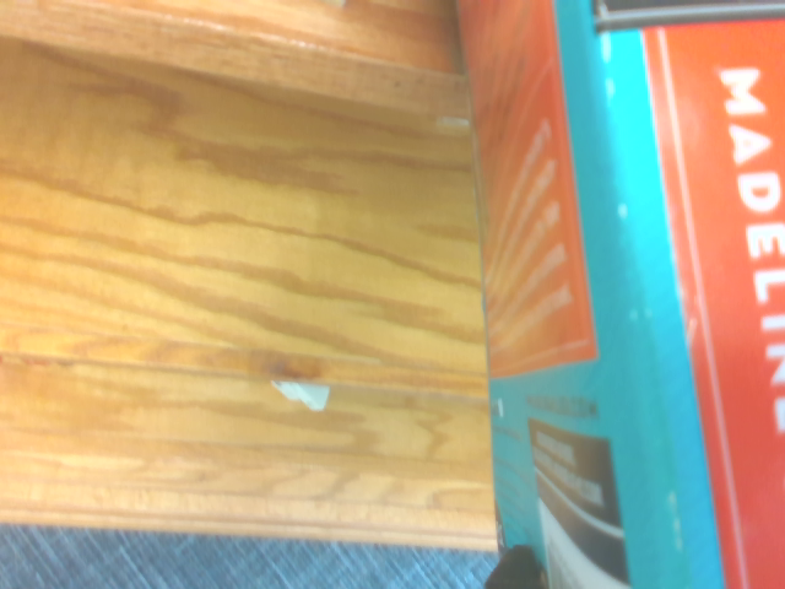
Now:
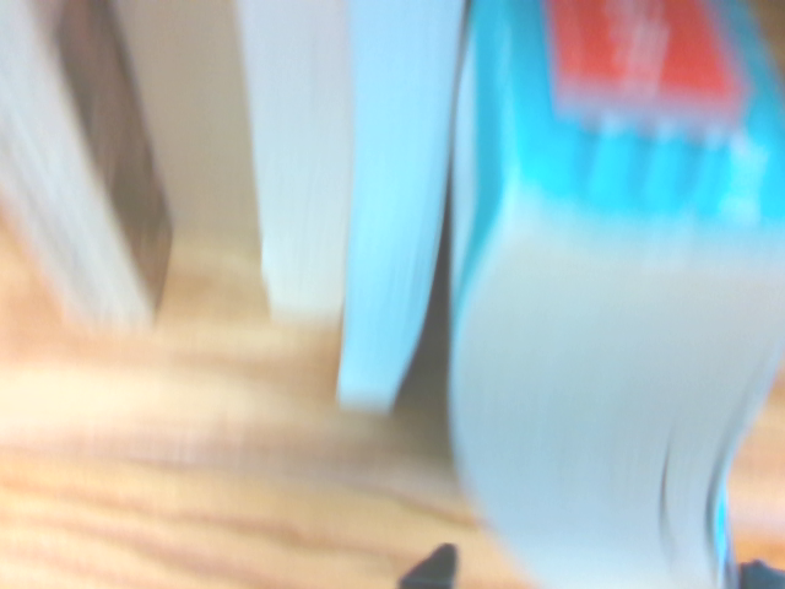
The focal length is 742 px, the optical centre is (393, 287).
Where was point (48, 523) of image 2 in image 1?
[74, 255]
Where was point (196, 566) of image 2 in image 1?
[208, 296]
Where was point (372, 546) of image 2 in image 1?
[364, 290]
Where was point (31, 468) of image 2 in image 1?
[55, 208]
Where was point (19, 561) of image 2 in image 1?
[50, 284]
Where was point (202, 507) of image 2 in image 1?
[212, 249]
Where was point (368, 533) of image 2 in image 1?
[361, 279]
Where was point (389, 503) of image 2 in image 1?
[380, 256]
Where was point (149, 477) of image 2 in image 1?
[162, 222]
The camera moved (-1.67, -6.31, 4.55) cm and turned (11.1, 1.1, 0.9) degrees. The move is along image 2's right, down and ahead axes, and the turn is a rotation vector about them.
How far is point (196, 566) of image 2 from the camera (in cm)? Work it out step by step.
Same point in image 1: (208, 296)
Lens distortion: small
Corrected for the turn = (208, 296) rotated by (-11.1, -1.1, -0.9) degrees = (190, 446)
Disparity in y = 446 − 566 = -120 px
Pixels from centre = 446 − 287 = 159 px
Depth = (focal length × move down − pixels from centre × move ahead) / disparity = (742 × (-6.31) − 159 × 4.55) / (-120) = (-4682.02 − 723.45) / (-120) = -5405.47 / (-120) = 45.0 cm
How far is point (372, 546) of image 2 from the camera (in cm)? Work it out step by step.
Same point in image 1: (364, 290)
Lens distortion: small
Corrected for the turn = (364, 290) rotated by (-11.1, -1.1, -0.9) degrees = (350, 436)
Disparity in y = 436 − 546 = -110 px
Pixels from centre = 436 − 287 = 149 px
Depth = (focal length × move down − pixels from centre × move ahead) / disparity = (742 × (-6.31) − 149 × 4.55) / (-110) = (-4682.02 − 677.95) / (-110) = -5359.97 / (-110) = 48.7 cm
